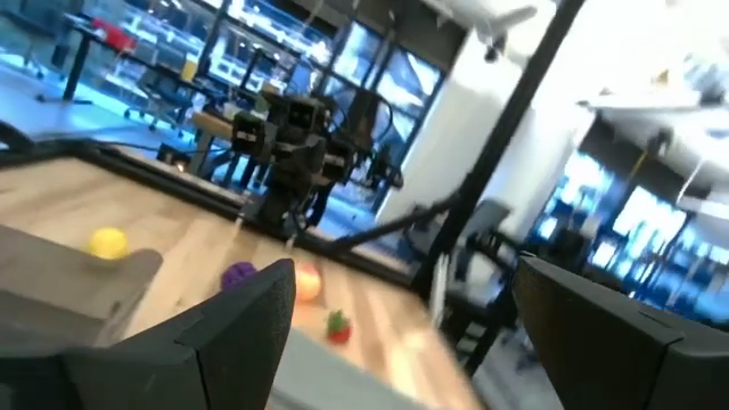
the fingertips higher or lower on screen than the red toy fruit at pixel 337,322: higher
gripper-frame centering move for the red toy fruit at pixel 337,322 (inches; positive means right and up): -2, -10
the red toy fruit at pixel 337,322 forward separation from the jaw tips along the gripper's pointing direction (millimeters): 312
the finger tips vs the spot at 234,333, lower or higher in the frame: higher
